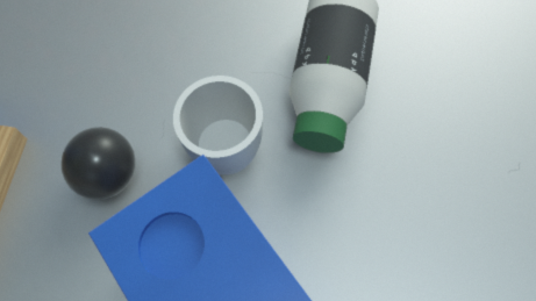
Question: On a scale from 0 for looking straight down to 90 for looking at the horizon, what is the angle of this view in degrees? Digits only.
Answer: 21

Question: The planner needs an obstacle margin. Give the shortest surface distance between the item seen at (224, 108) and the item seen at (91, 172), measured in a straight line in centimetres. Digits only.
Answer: 2.9

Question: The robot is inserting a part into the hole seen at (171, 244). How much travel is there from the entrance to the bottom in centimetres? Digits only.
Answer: 0.4

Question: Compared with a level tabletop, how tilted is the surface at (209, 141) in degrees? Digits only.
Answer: 0

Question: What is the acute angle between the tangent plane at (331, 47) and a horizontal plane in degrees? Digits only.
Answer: 4

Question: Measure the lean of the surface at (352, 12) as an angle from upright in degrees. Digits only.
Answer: 73

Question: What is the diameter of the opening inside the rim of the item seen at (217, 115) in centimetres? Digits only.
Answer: 4.3

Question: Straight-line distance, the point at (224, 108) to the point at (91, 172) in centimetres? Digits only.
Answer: 9.0

